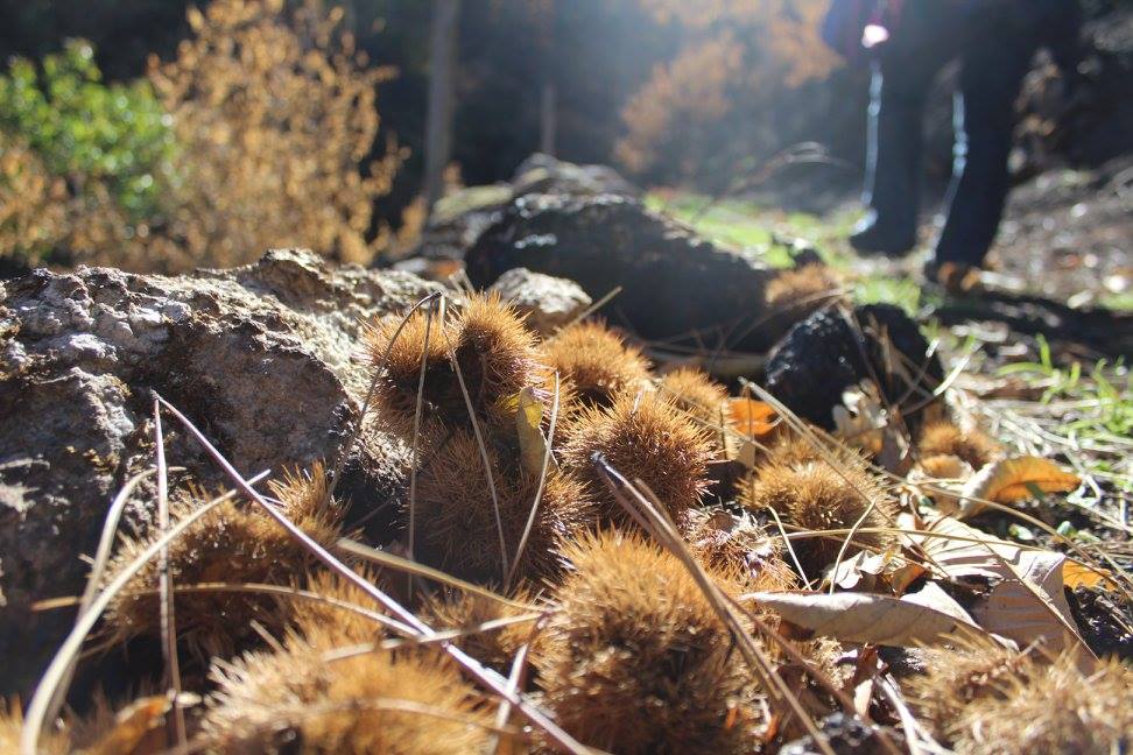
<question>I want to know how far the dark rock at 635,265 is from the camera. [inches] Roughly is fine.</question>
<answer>40 inches</answer>
